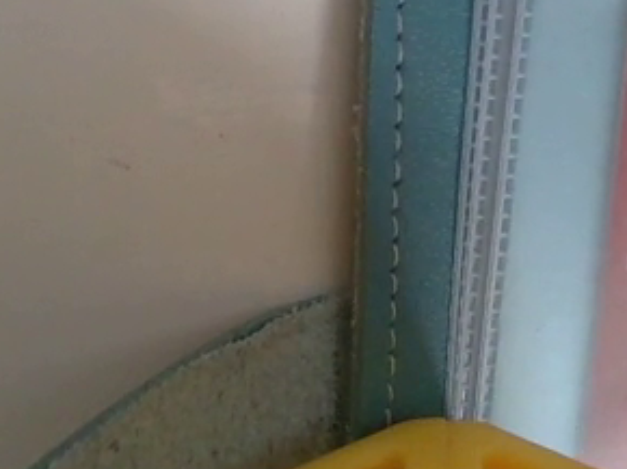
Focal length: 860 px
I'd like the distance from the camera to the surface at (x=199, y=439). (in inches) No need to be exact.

Close to 3 in.

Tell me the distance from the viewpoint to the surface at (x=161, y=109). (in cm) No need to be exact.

Approximately 8 cm.

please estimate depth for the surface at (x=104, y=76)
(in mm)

Roughly 81 mm.

